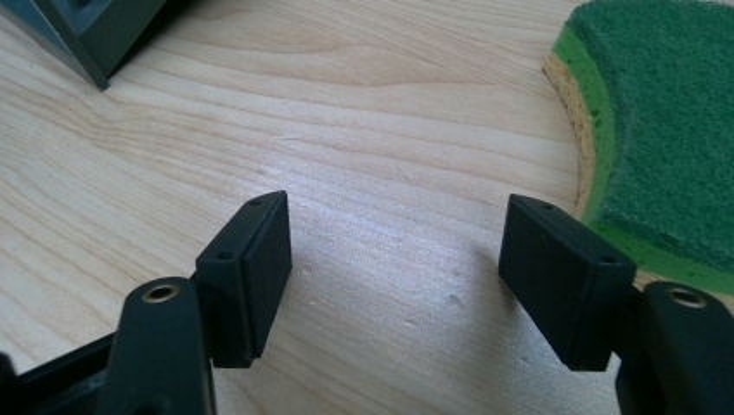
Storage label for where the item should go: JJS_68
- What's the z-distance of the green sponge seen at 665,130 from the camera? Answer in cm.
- Around 9.8cm.
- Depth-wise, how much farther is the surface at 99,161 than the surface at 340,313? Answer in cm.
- Just about 2.2cm.
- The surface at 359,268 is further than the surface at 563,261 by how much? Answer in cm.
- It's 3.4cm farther away.
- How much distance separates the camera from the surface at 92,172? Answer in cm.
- Roughly 12.0cm.
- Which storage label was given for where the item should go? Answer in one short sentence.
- The item should go to JJS_68.
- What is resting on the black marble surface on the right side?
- A sponge, but the surface is light wood-grain.
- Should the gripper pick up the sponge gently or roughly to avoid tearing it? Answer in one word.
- Gently
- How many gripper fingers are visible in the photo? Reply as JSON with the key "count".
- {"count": 2}
